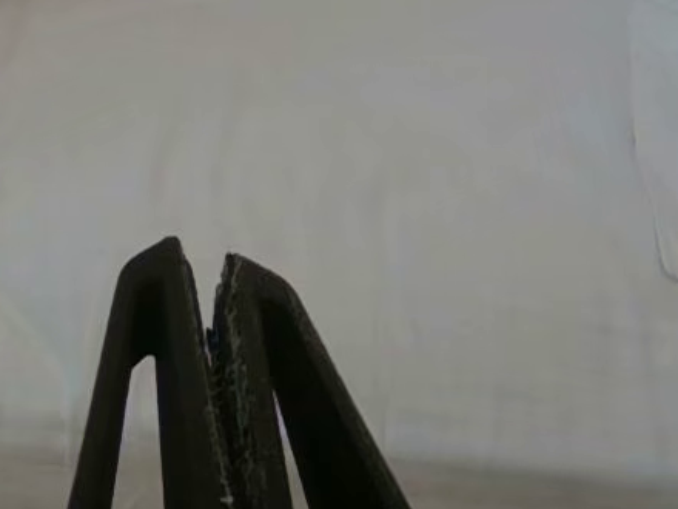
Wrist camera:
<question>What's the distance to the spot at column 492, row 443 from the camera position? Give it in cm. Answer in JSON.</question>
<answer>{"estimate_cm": 35.6}</answer>
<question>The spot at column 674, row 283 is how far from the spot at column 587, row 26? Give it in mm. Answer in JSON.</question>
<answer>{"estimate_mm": 180}</answer>
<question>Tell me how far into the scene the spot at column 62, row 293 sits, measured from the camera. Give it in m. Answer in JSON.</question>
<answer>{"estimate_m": 0.371}</answer>
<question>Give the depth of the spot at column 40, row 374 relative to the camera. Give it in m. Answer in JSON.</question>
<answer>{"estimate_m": 0.350}</answer>
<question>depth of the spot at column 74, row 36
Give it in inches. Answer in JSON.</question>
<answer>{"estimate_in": 20.1}</answer>
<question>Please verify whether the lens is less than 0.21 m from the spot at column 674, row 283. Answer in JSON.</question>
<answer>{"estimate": false}</answer>
